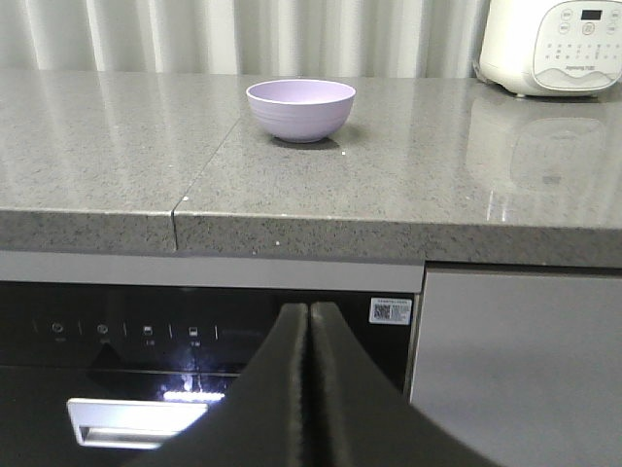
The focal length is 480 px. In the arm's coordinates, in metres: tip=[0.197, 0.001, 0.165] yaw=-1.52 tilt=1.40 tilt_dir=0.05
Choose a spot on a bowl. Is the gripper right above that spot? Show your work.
Bowl: pixel (298, 111)
Spot straight below the gripper: (310, 339)
Error right in the picture ~ -0.008 m
Error up in the picture ~ 0.426 m
Picture right, in the arm's axes = (cos(yaw), sin(yaw)) = (cos(-1.52), sin(-1.52)) = (0.051, -0.999)
Picture up, in the arm's axes = (-sin(yaw), cos(yaw)) = (0.999, 0.051)
Move = error right * picture right + error up * picture up = -0.008 * (0.051, -0.999) + 0.426 * (0.999, 0.051) = (0.425, 0.030) m
Goal = tip + move = (0.197, 0.001) + (0.425, 0.030) = (0.622, 0.031) m
Length of the move = sqrt(0.425**2 + 0.030**2) = 0.426 m
Lined up (within 0.02 m)? 0.426 >= 0.02, so no
